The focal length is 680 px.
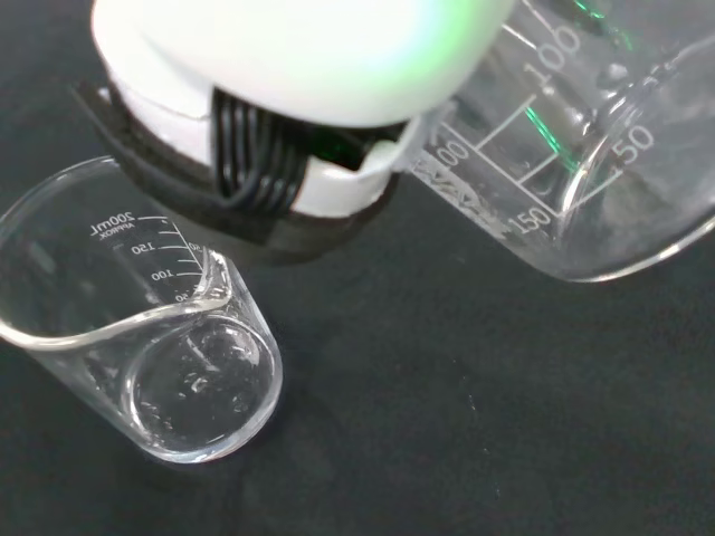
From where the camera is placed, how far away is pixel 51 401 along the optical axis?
0.283m

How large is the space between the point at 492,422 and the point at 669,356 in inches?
2.79

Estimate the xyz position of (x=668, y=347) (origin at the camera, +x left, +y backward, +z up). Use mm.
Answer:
(-115, -258, -30)

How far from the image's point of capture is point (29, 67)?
1.377 ft

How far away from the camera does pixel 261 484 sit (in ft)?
0.822

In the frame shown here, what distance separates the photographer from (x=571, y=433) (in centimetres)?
24.5

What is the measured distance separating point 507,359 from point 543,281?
0.039 meters

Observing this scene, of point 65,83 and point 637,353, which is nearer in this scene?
point 637,353

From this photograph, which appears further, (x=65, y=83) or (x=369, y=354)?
(x=65, y=83)

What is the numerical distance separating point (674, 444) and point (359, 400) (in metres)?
0.112

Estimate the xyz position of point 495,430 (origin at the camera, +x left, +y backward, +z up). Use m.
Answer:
(-0.049, -0.250, -0.059)

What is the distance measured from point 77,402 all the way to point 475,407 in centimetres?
16.0

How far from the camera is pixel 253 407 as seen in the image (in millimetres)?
266

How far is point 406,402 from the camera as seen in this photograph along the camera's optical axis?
26.1 cm

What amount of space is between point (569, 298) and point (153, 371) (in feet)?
0.561

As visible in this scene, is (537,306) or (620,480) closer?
(620,480)

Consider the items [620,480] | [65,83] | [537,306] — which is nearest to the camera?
[620,480]

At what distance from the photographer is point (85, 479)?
26.1 centimetres

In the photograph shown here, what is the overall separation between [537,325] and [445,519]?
0.084m

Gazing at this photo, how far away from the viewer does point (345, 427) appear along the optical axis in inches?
10.18

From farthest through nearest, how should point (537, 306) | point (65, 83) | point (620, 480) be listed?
point (65, 83)
point (537, 306)
point (620, 480)

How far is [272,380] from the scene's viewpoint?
0.269 meters

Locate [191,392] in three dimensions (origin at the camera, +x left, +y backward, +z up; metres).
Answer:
(0.067, -0.273, -0.049)
